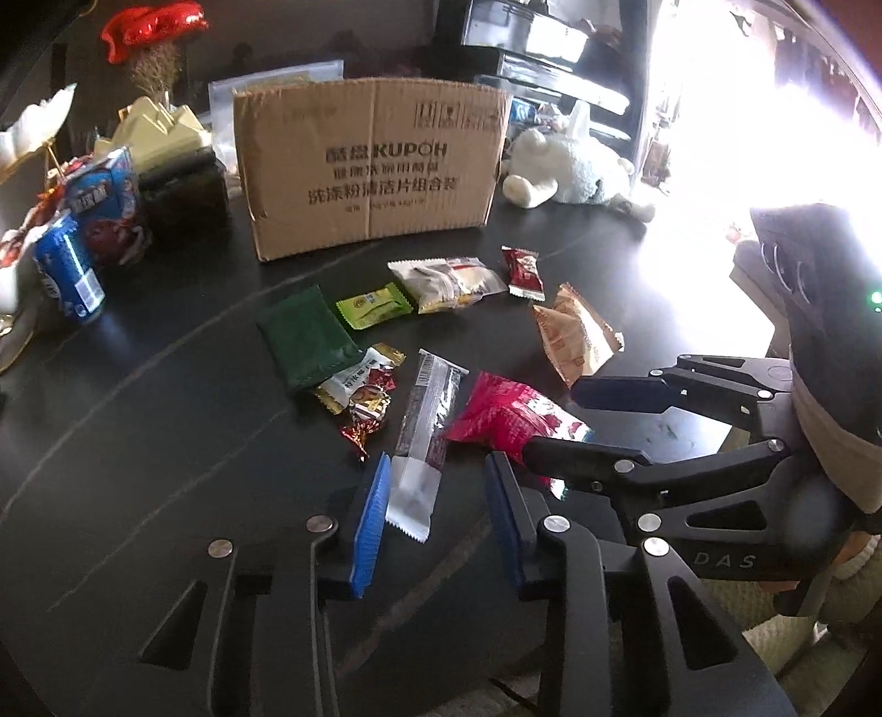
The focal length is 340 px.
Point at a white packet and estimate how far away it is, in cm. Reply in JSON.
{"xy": [420, 449], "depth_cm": 16.3}
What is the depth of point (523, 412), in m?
0.167
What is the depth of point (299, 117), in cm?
17.1
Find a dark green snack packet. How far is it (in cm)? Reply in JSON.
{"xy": [310, 347], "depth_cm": 19.7}
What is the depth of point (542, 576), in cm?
6.6
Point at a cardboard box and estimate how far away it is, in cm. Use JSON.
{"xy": [350, 160], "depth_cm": 21.9}
